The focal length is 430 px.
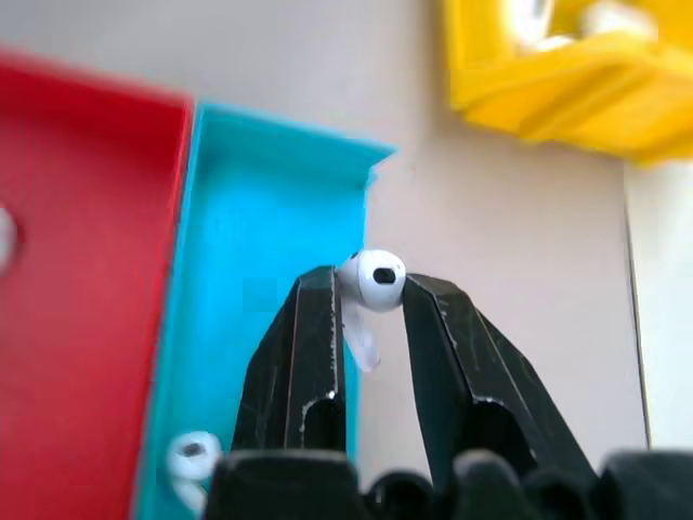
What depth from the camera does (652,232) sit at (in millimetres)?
262

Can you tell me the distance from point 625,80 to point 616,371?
14.4 cm

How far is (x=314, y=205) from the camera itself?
0.572 ft

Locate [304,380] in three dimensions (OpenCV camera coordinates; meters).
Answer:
(-0.005, 0.018, 0.063)

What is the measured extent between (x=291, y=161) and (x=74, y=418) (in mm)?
113

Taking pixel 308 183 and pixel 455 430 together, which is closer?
pixel 455 430

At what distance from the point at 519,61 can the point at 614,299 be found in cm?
14.5

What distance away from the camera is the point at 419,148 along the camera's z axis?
207 millimetres

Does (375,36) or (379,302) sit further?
(375,36)

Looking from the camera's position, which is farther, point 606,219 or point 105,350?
point 606,219

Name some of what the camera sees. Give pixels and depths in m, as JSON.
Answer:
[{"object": "earbud", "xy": [376, 277], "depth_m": 0.100}]

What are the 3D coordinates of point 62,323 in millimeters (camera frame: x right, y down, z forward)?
(-90, 21, 138)

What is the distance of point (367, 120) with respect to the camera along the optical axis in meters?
0.200

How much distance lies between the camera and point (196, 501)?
131 mm

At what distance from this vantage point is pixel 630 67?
16.2 centimetres

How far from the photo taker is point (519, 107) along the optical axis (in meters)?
0.194

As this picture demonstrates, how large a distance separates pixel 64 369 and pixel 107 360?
0.041ft

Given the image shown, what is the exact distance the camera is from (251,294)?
15.8 centimetres
